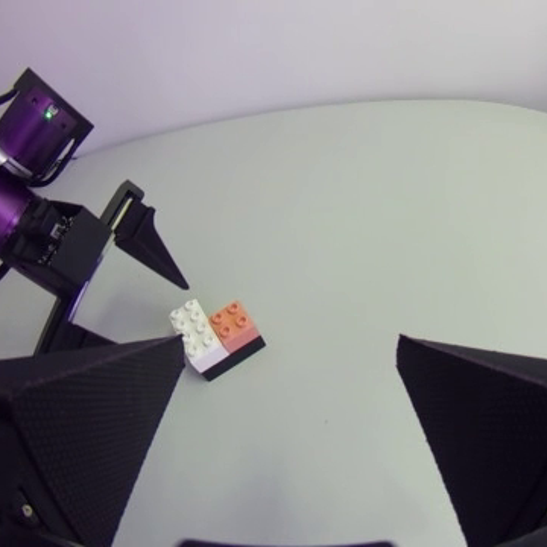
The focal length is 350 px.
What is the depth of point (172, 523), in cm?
20.1
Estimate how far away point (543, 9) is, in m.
0.404
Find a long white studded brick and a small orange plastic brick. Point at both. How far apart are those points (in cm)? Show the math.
Long white studded brick: at (205, 351), depth ≈ 27.3 cm
Small orange plastic brick: at (236, 328), depth ≈ 27.9 cm
Difference in the image plane ≈ 3.2 cm
Depth difference = 27.9 - 27.3 = 0.6 cm
Distance = √(difference in the image plane² + depth difference²) = √(3.2² + 0.6²) = 3.3 cm
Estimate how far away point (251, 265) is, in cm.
38.4
